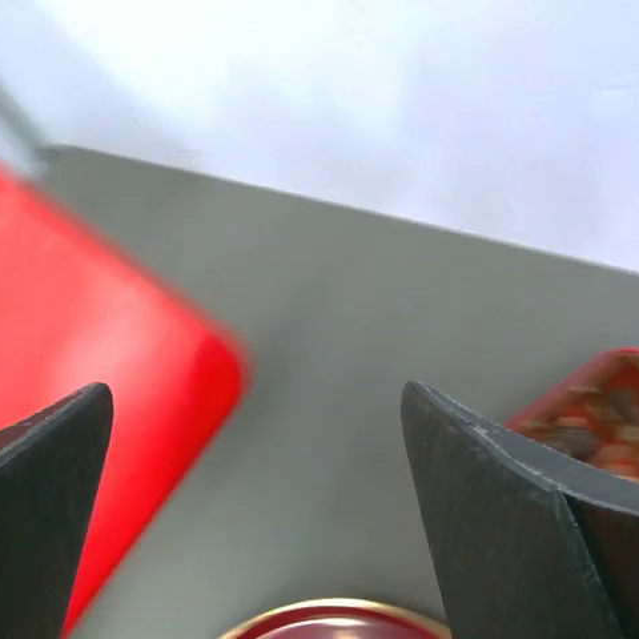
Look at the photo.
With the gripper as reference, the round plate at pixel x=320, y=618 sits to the right.
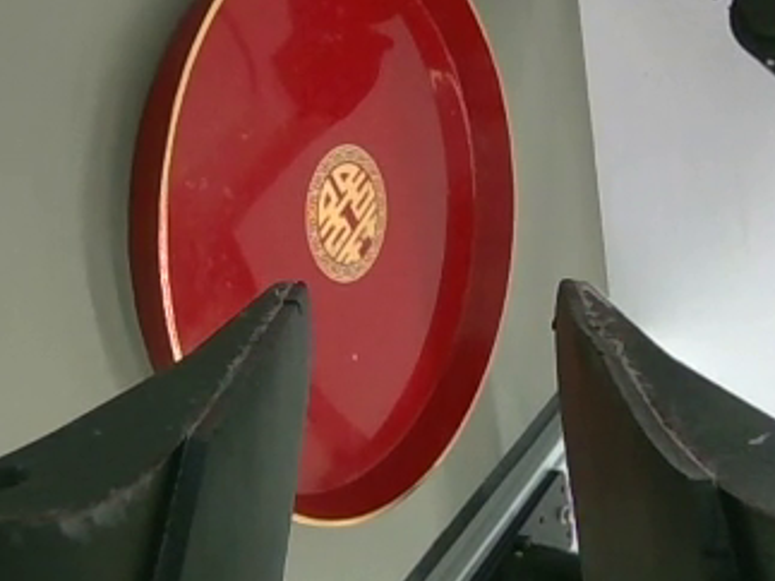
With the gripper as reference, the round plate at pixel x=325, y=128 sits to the left.
